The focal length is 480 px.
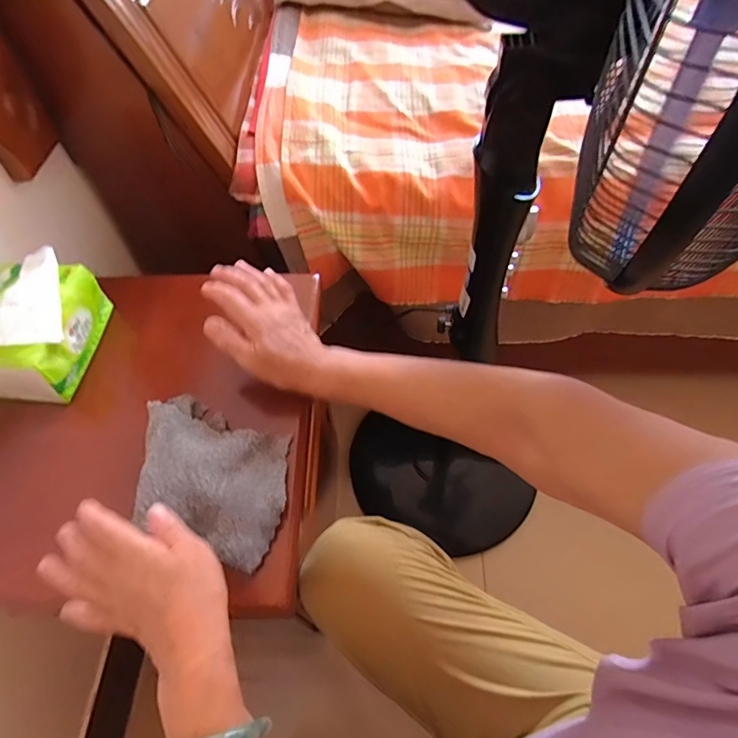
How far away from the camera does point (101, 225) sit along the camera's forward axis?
2.315ft

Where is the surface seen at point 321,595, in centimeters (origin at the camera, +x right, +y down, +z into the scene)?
(-4.7, 22.1, 46.8)

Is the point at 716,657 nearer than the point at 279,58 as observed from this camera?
Yes

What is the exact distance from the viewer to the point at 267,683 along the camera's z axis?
1.049 metres

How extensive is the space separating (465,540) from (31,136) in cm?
95.9

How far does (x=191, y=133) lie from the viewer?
0.614 metres

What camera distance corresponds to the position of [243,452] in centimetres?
45.1

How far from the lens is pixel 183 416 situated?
1.503 feet

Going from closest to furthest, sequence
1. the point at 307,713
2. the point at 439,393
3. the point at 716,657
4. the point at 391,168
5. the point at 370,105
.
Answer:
the point at 716,657 → the point at 439,393 → the point at 391,168 → the point at 370,105 → the point at 307,713

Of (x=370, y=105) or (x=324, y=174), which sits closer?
(x=324, y=174)

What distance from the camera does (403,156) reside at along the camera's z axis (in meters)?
0.697

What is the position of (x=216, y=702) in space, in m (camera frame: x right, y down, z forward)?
(-0.093, 0.203, 0.289)

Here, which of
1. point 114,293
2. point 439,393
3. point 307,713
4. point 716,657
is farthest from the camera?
point 307,713

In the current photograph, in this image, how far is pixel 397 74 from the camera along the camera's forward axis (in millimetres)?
808

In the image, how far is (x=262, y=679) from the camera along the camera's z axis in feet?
3.436

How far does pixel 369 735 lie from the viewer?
1041 mm

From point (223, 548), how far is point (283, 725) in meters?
0.868

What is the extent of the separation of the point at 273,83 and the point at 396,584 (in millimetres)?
727

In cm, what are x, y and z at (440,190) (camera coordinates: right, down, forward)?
(9.8, -24.5, 67.2)

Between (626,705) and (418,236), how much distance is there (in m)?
0.570

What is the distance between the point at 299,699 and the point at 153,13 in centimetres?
125.4

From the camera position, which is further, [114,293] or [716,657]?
[114,293]

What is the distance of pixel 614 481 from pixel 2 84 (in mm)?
679
